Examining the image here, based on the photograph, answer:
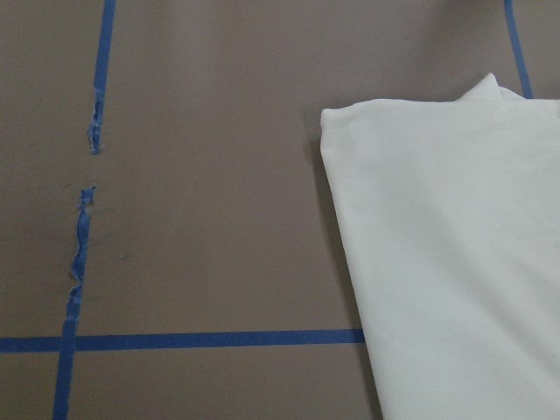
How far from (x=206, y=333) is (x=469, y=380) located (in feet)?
0.646

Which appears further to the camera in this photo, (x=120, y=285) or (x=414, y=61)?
(x=414, y=61)

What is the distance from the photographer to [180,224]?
31.2cm

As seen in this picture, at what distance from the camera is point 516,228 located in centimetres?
34.6

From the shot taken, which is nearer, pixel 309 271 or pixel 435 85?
pixel 309 271

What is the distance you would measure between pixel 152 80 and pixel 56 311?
19.8 centimetres

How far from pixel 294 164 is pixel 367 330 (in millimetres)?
143

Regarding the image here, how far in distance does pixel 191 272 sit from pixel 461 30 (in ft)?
1.158

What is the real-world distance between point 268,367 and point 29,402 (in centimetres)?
15.8

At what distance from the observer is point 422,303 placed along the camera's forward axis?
1.017 feet

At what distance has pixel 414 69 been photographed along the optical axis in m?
0.385

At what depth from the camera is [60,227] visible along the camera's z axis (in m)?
0.300

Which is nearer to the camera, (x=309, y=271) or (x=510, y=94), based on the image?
(x=309, y=271)

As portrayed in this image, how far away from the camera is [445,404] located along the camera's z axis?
29.3 cm

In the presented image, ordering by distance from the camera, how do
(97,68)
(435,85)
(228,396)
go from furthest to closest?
1. (435,85)
2. (97,68)
3. (228,396)

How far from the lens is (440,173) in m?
0.354

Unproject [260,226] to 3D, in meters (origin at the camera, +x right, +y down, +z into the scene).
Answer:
(-0.016, 0.011, 0.319)

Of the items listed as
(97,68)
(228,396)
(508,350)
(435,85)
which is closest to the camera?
(228,396)

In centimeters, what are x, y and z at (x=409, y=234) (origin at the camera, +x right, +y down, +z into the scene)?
(10.5, 1.8, 33.2)

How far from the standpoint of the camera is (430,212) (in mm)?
341

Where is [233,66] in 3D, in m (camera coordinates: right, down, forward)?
(-0.042, -0.129, 0.360)

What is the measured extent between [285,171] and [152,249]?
12.2cm

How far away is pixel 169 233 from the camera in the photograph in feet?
1.014
